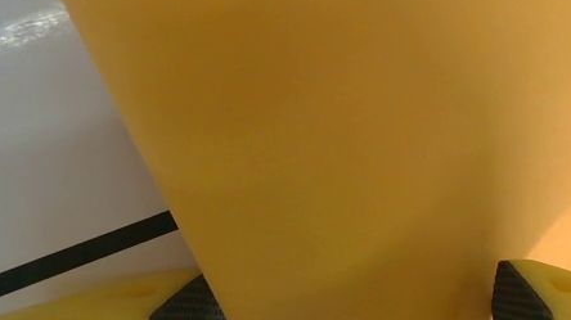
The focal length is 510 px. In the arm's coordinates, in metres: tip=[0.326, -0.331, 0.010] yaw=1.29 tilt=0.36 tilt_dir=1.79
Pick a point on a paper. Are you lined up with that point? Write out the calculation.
Paper: pixel (347, 43)
Where the gripper would land: (352, 281)
Gap right in the picture ≈ -0.004 m
Gap up in the picture ≈ 0.046 m
Picture right, in the arm's axes = (cos(yaw), sin(yaw)) = (cos(1.29), sin(1.29)) = (0.277, 0.961)
Picture up, in the arm's axes = (-sin(yaw), cos(yaw)) = (-0.961, 0.277)
Move = gap right * picture right + gap up * picture up = -0.004 * (0.277, 0.961) + 0.046 * (-0.961, 0.277) = (-0.045, 0.009) m
New position = tip + move = (0.326, -0.331) + (-0.045, 0.009) = (0.281, -0.322) m
Distance to move = sqrt((-0.045)^2 + 0.009^2) = 0.046 m
Lined up (within 0.02 m)? 0.046 >= 0.02, so no
